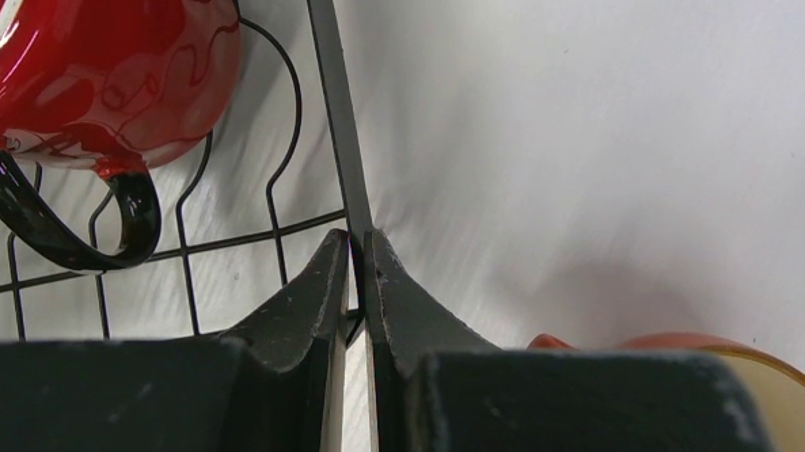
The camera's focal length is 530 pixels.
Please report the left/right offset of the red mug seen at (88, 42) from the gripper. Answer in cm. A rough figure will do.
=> 6 centimeters left
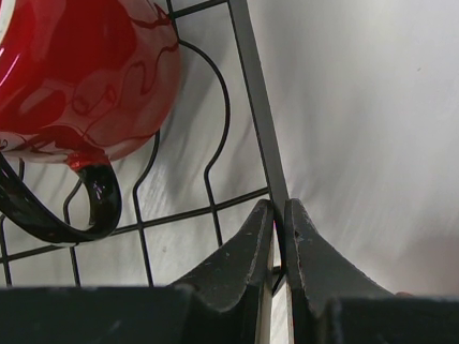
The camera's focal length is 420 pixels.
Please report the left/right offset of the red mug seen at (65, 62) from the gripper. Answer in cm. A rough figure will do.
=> 6 centimeters left
